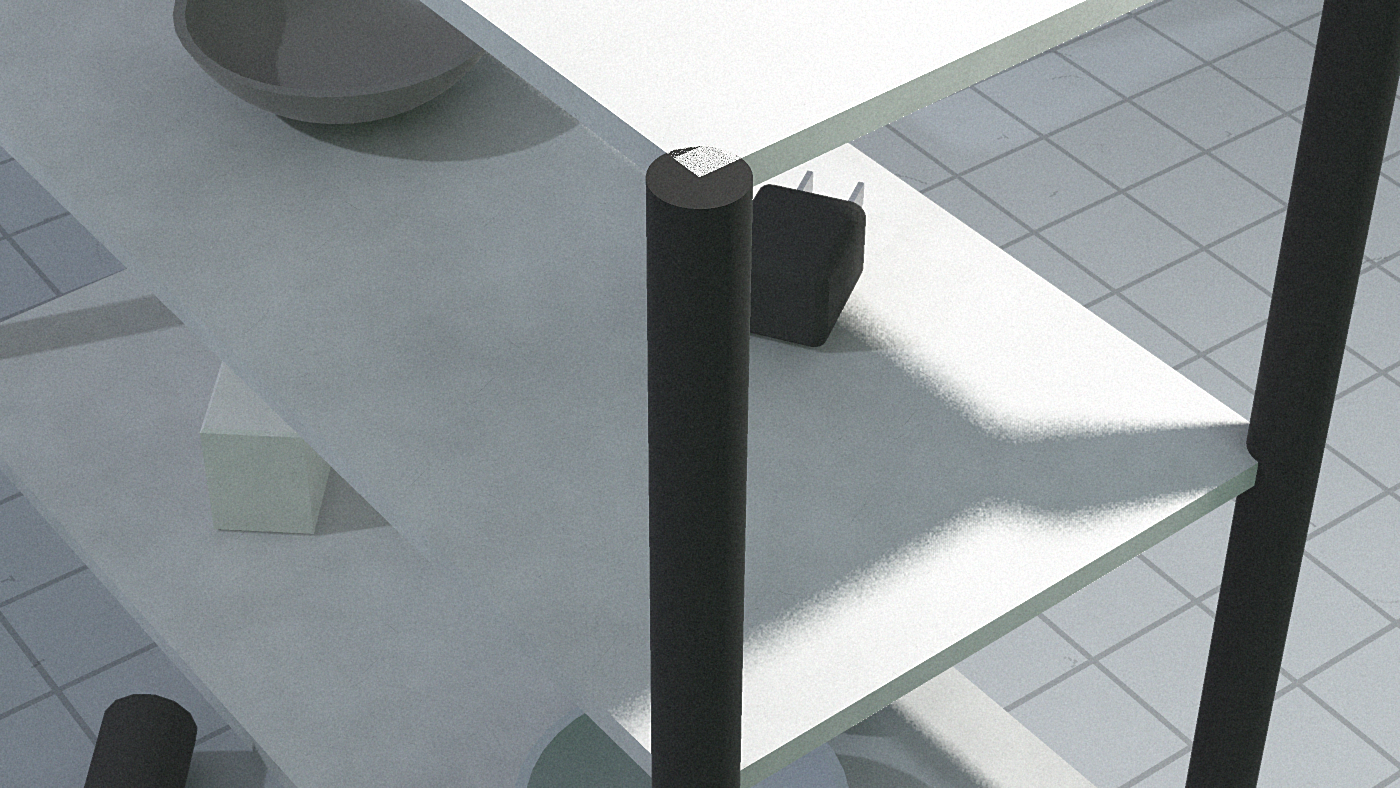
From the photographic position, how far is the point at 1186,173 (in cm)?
93.6

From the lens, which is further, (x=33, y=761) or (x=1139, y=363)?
(x=33, y=761)

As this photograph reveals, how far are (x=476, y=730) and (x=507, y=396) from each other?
0.488ft

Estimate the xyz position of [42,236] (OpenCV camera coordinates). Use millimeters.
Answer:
(-217, -52, 905)

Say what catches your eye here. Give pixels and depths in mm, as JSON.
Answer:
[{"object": "bowl", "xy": [326, 54], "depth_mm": 708}]

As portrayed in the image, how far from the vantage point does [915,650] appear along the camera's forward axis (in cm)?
55.1

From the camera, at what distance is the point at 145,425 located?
823 mm

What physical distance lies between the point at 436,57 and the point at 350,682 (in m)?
0.170

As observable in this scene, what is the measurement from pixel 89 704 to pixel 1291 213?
36.2 centimetres

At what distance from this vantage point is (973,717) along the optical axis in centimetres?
73.3

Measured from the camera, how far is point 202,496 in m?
0.799

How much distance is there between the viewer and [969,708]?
0.736m

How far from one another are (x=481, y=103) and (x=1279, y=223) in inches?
12.96

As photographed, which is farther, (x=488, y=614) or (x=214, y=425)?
(x=214, y=425)

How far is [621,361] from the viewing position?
2.035 ft

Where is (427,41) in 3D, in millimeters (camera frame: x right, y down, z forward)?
(-71, -91, 713)

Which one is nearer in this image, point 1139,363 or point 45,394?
point 1139,363

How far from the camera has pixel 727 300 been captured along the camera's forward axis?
43.5 cm
